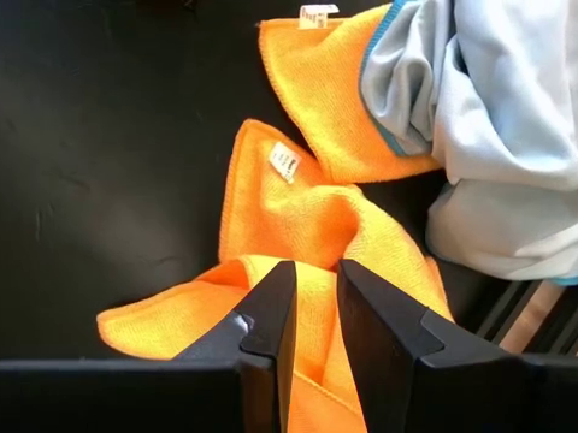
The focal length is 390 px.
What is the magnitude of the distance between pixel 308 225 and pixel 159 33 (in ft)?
0.54

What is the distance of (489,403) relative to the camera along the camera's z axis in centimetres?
4.3

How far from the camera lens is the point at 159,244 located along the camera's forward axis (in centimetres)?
26.0

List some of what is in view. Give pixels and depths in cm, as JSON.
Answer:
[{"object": "orange towel", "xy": [314, 279], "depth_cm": 22.4}]

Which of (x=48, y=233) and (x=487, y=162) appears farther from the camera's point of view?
(x=48, y=233)

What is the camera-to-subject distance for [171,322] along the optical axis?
0.25 meters

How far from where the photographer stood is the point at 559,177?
0.19m

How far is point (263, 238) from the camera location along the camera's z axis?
252 mm

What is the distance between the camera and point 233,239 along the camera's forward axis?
258mm

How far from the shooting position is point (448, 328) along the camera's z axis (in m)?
0.07

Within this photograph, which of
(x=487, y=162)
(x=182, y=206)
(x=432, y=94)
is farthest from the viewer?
(x=182, y=206)

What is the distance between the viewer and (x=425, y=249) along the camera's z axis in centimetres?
28.4

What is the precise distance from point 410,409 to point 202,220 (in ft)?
0.71

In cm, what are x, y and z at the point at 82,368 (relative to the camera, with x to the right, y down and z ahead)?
(-1.8, 1.3, 3.4)

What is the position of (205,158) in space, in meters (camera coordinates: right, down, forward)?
(-0.056, -0.039, 0.264)

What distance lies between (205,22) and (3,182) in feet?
0.55

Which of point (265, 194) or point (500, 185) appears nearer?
point (500, 185)

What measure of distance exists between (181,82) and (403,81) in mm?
144
